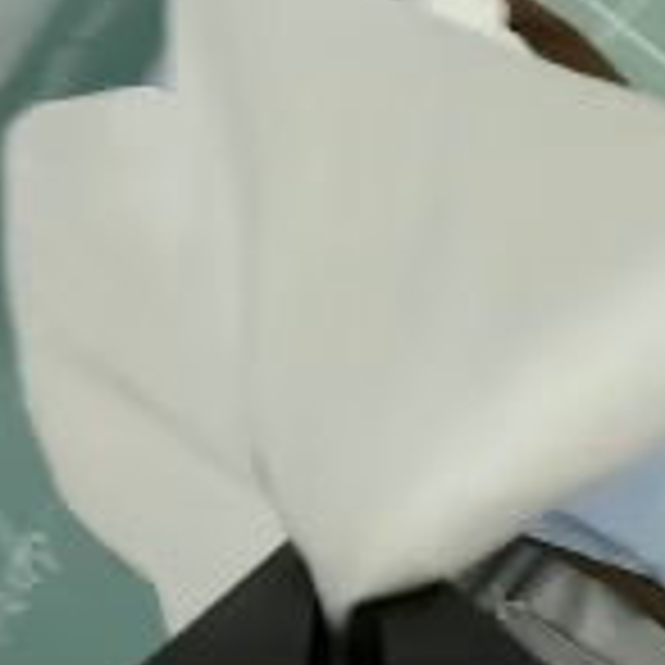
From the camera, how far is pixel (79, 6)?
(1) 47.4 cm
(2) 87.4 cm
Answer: 1
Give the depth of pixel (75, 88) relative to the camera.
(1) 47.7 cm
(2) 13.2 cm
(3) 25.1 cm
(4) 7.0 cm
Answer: 1
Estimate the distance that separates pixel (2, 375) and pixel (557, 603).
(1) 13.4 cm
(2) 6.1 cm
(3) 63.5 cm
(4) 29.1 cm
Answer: 4
